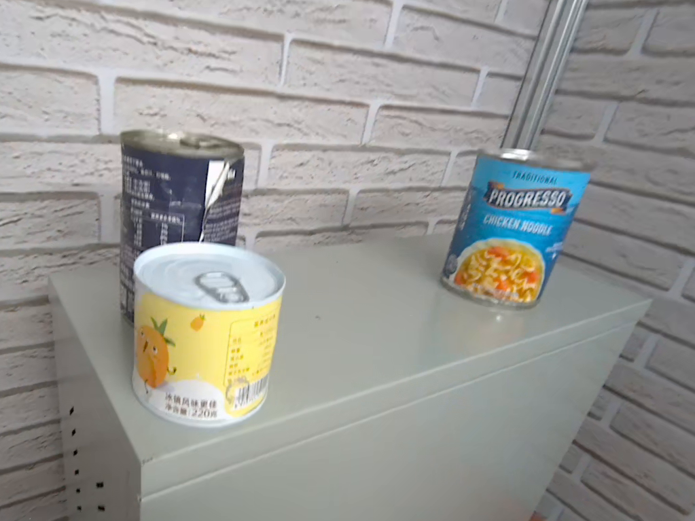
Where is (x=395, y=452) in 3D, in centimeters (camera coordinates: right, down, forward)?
(3.0, 12.1, 31.0)

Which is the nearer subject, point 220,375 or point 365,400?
point 220,375

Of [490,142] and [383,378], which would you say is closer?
[383,378]

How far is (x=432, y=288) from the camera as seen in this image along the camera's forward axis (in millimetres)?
456

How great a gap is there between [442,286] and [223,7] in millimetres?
310

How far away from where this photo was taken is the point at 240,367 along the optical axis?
0.675ft

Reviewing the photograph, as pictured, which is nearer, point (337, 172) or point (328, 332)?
point (328, 332)

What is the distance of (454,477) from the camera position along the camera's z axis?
40.1cm

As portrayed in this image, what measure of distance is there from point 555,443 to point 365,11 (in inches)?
18.84

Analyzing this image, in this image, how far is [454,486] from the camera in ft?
1.343

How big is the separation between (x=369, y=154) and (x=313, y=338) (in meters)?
0.346

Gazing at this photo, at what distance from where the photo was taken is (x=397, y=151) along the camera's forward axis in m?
0.644

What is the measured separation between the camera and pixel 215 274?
0.727 ft

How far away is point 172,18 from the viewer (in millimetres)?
394

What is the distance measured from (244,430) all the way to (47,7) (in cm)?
33.1

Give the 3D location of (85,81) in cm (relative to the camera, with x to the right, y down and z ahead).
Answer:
(-21.7, -14.0, 35.9)

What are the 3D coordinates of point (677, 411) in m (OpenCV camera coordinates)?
(0.391, 0.181, 0.664)

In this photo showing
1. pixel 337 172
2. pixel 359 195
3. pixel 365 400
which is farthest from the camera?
pixel 359 195

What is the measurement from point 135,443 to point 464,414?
25.1 centimetres

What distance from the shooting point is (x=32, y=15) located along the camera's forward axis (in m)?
0.319

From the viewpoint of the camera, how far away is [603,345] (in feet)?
1.689

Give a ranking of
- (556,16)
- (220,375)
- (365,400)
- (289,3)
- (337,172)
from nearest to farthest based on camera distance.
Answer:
1. (220,375)
2. (365,400)
3. (289,3)
4. (337,172)
5. (556,16)

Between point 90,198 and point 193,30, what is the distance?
0.547 feet
